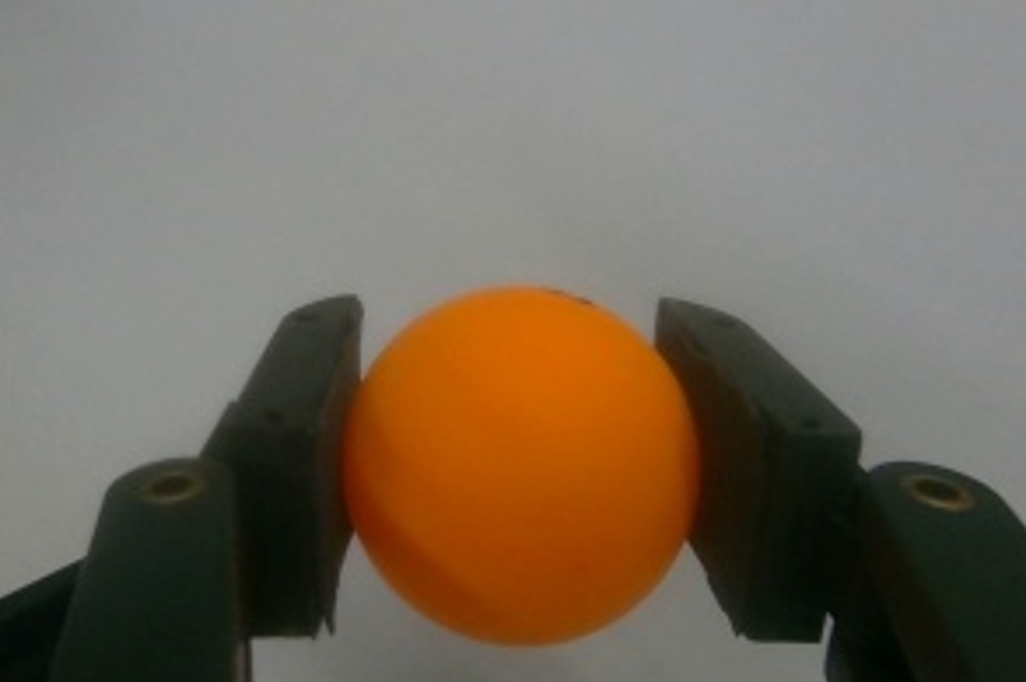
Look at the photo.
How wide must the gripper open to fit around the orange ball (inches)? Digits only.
1.4
